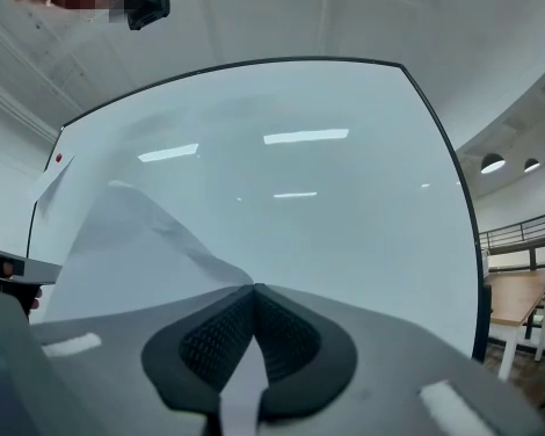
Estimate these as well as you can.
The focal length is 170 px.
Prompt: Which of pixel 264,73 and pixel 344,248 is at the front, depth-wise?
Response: pixel 344,248

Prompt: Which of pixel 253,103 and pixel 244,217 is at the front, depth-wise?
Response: pixel 244,217

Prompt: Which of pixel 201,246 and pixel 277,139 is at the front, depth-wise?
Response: pixel 201,246

